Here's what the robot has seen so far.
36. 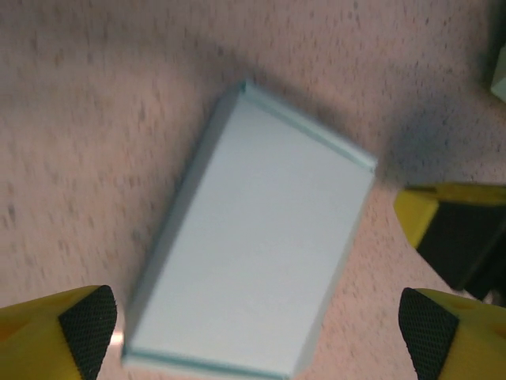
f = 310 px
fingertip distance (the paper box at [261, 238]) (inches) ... 3.2
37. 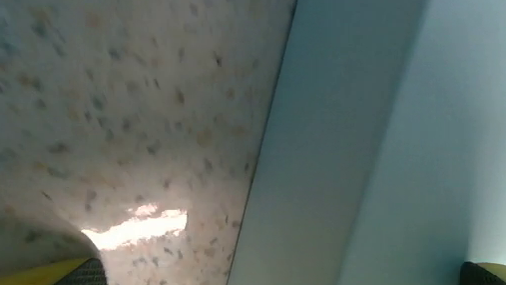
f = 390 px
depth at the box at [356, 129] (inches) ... 2.9
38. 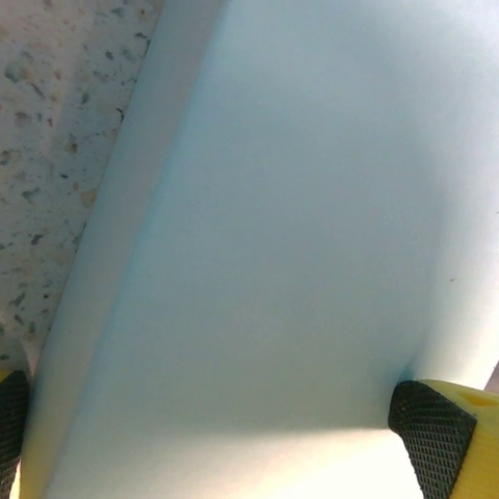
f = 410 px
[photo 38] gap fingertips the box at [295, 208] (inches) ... 1.9
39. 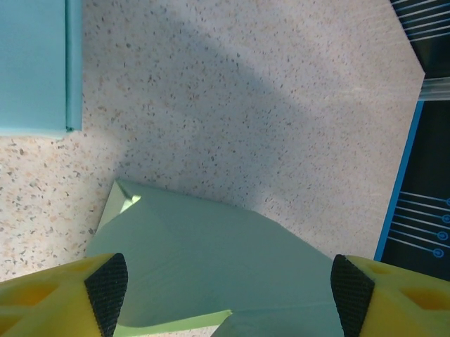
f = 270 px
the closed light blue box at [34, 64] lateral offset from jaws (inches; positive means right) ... -3.9
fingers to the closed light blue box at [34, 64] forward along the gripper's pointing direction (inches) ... 3.0
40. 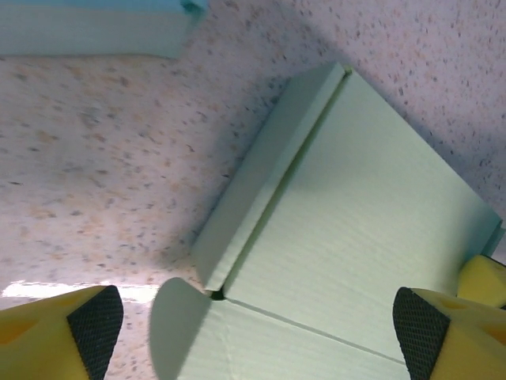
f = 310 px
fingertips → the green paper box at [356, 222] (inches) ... 2.6
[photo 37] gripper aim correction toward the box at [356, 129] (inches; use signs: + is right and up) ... (0.5, 1.6)
